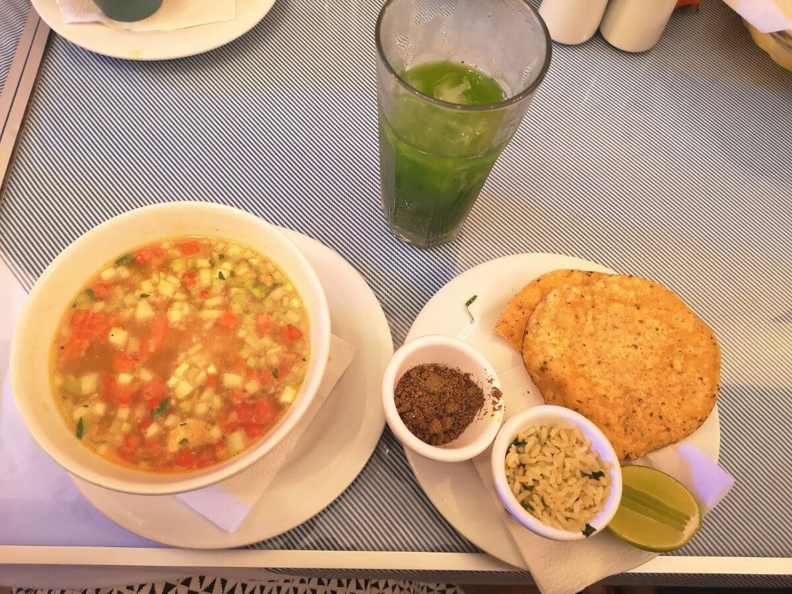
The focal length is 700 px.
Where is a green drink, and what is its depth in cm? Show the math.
Location: (438, 152)
Opposite edges: (414, 241), (460, 63)
Size in the image = √((460 − 414)² + (241 − 63)²) = 184 px
True size ≈ 11.0 cm
Distance = focal length × true size / size in the image = 700 × 11.0 / 184 = 41.8 cm
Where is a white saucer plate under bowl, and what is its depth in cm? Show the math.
Location: (317, 446)
Opposite edges: (189, 546), (385, 320)
Size in the image = √((385 − 189)² + (546 − 320)²) = 299 px
True size ≈ 16.3 cm
Distance = focal length × true size / size in the image = 700 × 16.3 / 299 = 38.2 cm
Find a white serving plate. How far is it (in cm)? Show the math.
Location: (486, 310)
Opposite edges: (486, 550), (507, 256)
Size in the image = √((507 − 486)² + (550 − 256)²) = 295 px
True size ≈ 17.4 cm
Distance = focal length × true size / size in the image = 700 × 17.4 / 295 = 41.3 cm
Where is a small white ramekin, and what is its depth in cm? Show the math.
Location: (597, 446)
Opposite edges: (513, 417), (603, 528)
Size in the image = √((603 − 513)² + (528 − 417)²) = 143 px
True size ≈ 7.4 cm
Distance = focal length × true size / size in the image = 700 × 7.4 / 143 = 36.2 cm
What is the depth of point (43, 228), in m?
0.450
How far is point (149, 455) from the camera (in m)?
0.345
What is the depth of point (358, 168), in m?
0.501
